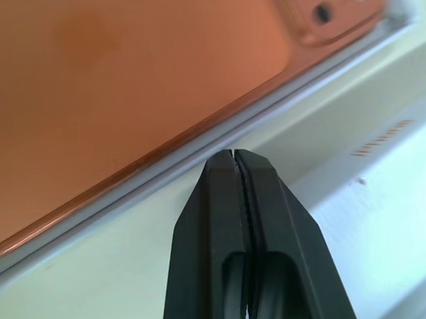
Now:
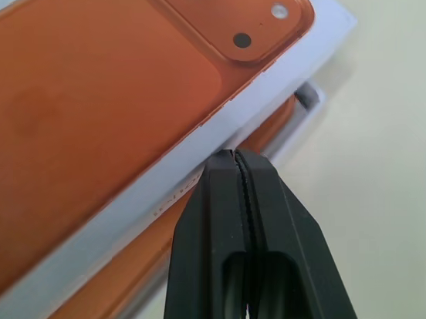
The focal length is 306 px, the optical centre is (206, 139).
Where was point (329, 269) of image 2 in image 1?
on the gripper
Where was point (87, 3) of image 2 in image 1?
out of view
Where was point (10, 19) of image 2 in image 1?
out of view
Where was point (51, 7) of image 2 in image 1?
out of view
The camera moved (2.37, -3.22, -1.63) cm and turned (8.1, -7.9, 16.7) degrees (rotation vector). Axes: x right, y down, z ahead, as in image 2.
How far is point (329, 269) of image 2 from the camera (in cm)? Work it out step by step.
In image 1: it moves with the camera, so can't triangulate
Depth: about 5.7 cm
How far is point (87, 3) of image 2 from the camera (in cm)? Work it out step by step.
In image 1: out of view, so can't triangulate
Depth: about 10.5 cm
